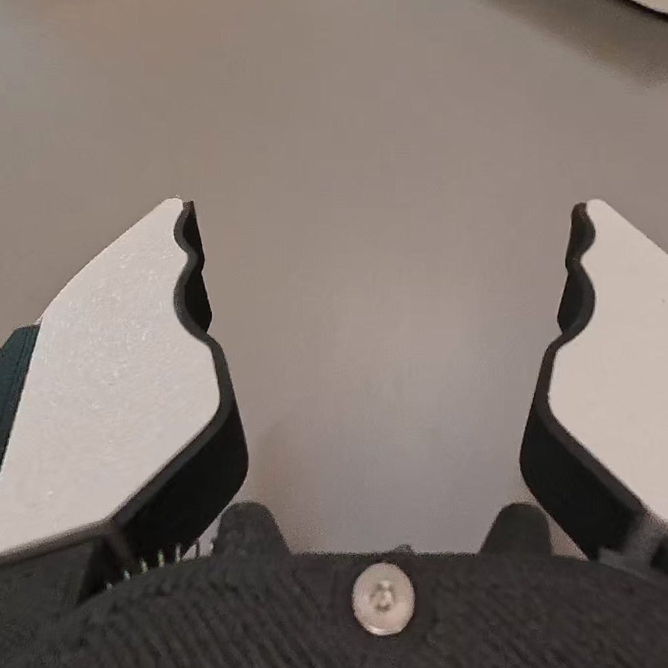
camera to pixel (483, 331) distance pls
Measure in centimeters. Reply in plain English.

It's roughly 23.8cm from the lens.

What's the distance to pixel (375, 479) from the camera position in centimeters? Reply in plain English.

22.5cm.

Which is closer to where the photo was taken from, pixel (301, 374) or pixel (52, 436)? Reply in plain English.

That would be pixel (52, 436).

